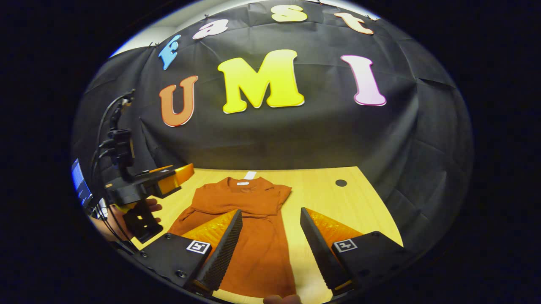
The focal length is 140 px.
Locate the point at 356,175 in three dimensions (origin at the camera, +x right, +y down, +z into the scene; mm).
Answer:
(416, 114, 569)

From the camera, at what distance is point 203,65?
46.7 centimetres

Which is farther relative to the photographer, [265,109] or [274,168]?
[274,168]

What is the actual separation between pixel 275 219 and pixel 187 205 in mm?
386

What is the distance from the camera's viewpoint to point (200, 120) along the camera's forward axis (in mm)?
596

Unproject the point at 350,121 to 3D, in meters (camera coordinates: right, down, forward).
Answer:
(0.349, -0.170, 0.509)

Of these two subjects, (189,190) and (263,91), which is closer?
(263,91)

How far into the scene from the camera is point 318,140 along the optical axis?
58.2cm

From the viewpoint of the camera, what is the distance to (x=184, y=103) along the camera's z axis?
56.1cm

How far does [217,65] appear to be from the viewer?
46.9 centimetres

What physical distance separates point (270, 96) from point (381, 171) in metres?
0.751

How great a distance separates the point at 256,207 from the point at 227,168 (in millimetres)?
411

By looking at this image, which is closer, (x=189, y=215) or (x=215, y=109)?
(x=189, y=215)

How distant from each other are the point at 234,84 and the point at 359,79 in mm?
558

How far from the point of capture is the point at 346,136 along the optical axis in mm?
553

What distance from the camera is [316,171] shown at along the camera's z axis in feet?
2.172

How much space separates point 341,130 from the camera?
539 mm

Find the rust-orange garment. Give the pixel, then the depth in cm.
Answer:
(249,228), 36.5 cm
